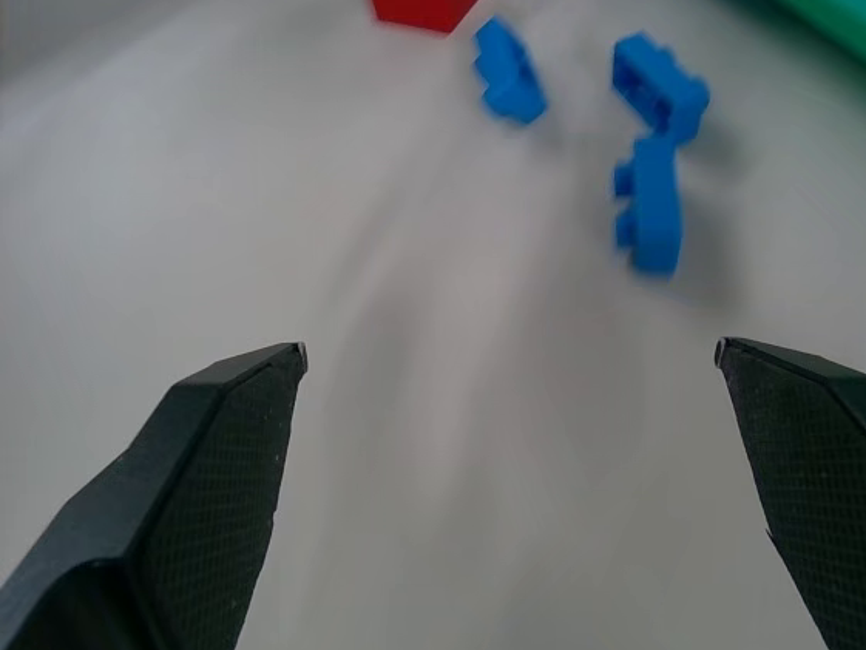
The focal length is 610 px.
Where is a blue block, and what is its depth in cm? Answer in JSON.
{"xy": [513, 94], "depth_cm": 17.5}
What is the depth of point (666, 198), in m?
0.143
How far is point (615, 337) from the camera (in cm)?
14.1
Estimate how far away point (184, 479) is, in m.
0.061
